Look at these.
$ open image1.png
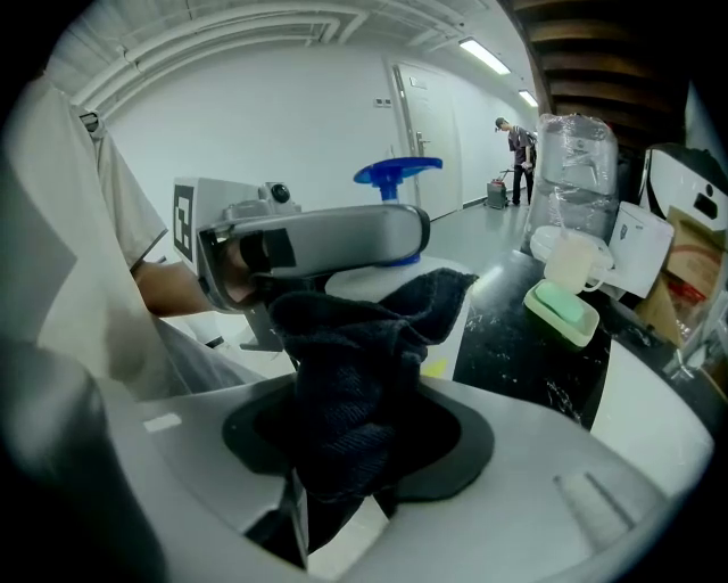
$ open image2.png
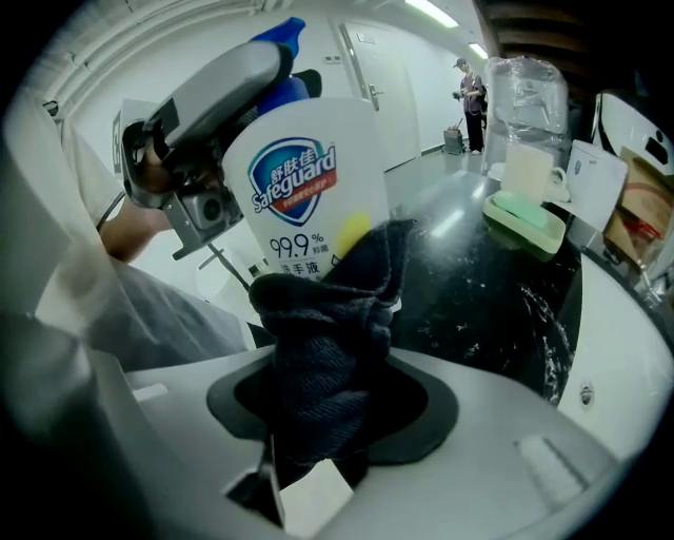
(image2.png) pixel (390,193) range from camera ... 1.61 meters
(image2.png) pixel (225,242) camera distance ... 1.49 meters
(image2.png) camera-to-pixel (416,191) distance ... 1.51 meters
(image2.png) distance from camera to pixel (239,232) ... 1.54 meters
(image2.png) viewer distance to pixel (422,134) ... 1.92 meters
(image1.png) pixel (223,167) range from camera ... 1.04 meters
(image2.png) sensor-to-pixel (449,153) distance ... 2.04 meters
